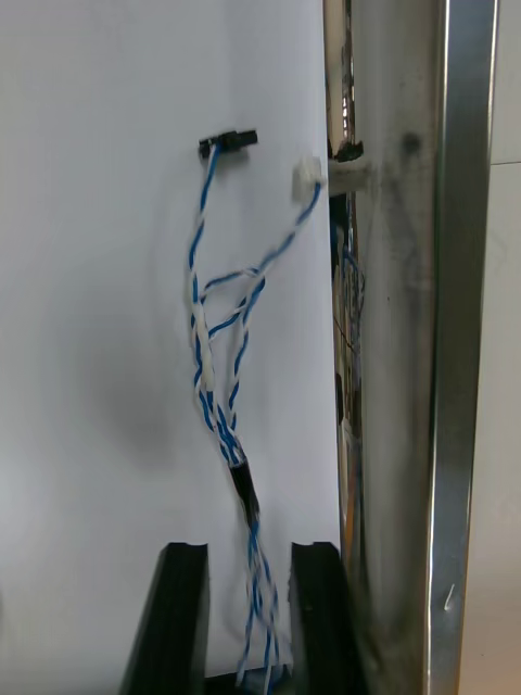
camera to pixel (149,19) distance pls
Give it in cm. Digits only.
9.6
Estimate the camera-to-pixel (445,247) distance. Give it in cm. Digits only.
8.9
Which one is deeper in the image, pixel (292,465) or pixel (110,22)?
pixel (292,465)
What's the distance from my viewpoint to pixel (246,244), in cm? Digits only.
11.3
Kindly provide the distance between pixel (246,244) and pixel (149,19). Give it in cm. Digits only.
5.5
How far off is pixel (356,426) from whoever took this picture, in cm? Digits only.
12.9
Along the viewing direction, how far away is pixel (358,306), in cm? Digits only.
11.7
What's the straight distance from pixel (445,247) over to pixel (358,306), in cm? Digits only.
3.2
